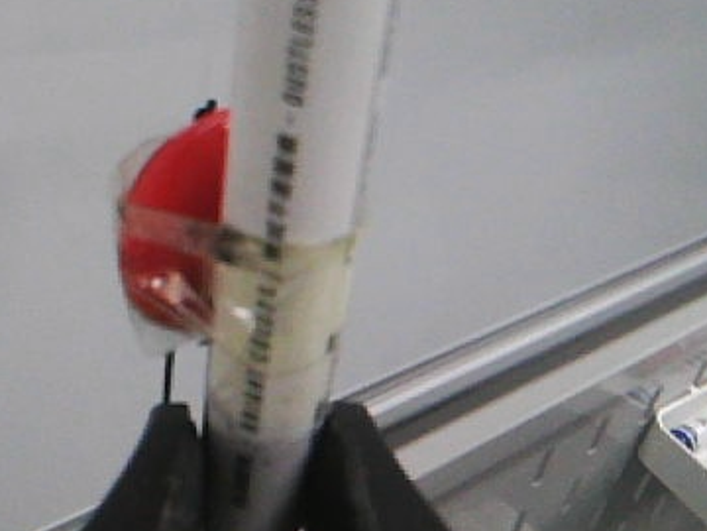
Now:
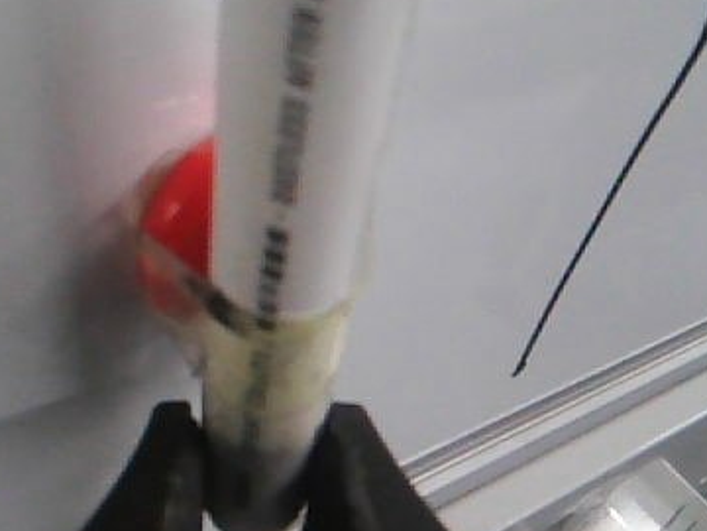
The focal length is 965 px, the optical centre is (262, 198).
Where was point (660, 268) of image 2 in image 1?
hidden
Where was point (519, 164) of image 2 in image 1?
[67, 260]
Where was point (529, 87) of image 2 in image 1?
[42, 202]
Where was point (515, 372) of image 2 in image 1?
hidden
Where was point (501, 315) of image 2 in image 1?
[120, 383]
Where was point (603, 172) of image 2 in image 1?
hidden
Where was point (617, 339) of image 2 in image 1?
hidden
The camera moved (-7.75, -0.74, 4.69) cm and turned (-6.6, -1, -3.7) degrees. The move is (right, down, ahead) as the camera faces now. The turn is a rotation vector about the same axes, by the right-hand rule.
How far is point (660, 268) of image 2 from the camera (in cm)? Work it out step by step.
Same point in image 1: hidden, so can't triangulate
Estimated depth: about 21.6 cm
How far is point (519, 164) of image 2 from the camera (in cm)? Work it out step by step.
Same point in image 1: (67, 260)
Lens distortion: small
Corrected for the turn = (67, 260) rotated by (6.6, 1, 3.7) degrees = (84, 137)
Shift in x = 84 - 519 = -435 px
Pixels from centre = 84 - 262 = -178 px
Depth = (focal length * move right - pixels from centre * move ahead) / shift = (965 * (-7.75) - (-178) * 4.69) / (-435) = (-7478.75 - (-834.82)) / (-435) = -6643.93 / (-435) = 15.3 cm
